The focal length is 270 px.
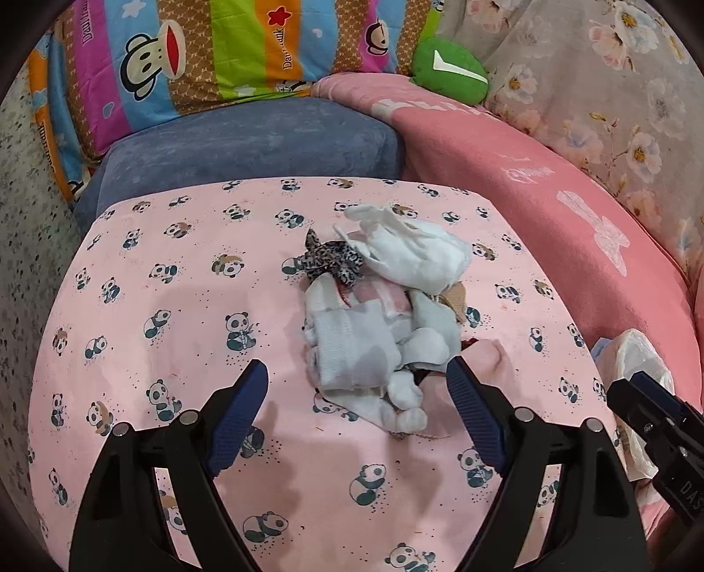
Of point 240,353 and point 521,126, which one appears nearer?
point 240,353

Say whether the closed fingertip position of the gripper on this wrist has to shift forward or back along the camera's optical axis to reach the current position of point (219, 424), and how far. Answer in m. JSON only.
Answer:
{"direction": "back", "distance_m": 0.061}

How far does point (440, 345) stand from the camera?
0.174 metres

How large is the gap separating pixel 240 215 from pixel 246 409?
25.9 centimetres

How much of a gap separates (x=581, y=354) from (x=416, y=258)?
0.849ft

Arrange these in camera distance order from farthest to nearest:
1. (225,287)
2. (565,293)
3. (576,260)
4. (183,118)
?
(183,118)
(565,293)
(576,260)
(225,287)

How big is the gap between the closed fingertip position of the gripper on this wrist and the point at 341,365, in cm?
3.3

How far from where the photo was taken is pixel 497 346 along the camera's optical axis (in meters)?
0.206

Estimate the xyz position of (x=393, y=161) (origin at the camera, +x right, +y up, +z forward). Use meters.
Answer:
(0.091, 0.329, 0.643)

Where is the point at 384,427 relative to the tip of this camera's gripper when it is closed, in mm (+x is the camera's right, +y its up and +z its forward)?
(19, -63, 43)

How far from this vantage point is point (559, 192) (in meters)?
0.440

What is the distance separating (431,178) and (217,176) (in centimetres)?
45.9

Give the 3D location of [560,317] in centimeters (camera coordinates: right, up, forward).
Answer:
(26.0, -3.7, 27.6)

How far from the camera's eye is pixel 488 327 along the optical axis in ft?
0.814

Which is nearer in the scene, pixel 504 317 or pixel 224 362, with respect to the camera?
pixel 224 362

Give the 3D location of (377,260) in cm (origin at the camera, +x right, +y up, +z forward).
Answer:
(1.5, 2.2, 21.0)

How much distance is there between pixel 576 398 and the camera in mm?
205

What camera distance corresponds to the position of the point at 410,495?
146 millimetres

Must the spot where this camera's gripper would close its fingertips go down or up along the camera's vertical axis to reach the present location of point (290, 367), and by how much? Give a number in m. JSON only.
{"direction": "down", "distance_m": 0.025}

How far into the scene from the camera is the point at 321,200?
12.87 inches

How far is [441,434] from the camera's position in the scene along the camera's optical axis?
0.165 metres

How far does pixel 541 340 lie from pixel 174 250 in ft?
1.378

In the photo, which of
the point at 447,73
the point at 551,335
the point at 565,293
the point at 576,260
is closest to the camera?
the point at 551,335

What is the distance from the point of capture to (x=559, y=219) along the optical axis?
37.1 cm

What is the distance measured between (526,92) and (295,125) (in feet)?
3.008

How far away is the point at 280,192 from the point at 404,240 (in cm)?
20.5
